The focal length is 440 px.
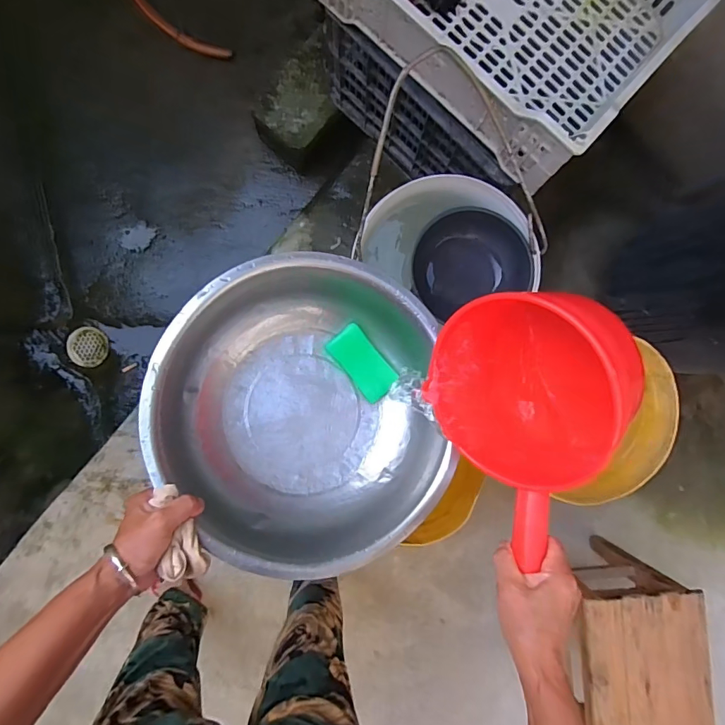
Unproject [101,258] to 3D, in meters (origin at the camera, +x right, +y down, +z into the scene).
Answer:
(-0.738, -0.294, 1.230)

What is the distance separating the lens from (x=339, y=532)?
1.777 ft

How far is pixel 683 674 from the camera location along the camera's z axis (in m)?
0.781

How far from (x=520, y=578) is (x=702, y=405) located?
100.0cm

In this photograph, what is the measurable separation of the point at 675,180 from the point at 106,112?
162.5cm

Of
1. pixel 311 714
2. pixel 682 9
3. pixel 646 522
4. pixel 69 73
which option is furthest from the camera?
pixel 69 73

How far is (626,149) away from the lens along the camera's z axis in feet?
3.592

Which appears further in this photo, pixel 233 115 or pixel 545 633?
pixel 233 115

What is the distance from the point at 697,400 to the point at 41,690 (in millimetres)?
1334

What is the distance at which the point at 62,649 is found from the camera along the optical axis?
0.343 metres

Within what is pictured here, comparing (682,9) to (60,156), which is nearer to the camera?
(682,9)

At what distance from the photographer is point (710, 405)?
1098 mm

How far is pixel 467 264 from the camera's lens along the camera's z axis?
771mm

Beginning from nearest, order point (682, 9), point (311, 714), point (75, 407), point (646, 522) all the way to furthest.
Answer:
point (311, 714)
point (682, 9)
point (646, 522)
point (75, 407)

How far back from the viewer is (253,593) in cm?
106.4

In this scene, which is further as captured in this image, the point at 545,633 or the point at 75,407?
the point at 75,407

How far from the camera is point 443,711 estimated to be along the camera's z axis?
108.3 centimetres

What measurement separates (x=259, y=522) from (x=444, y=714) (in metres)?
0.933

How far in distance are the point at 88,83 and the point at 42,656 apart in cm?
169.5

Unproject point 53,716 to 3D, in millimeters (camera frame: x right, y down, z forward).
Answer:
(-764, 878, 1079)

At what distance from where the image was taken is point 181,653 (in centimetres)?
73.2

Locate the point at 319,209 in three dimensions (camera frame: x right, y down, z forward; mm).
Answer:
(-107, -380, 1080)

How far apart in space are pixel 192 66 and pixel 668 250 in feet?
4.036
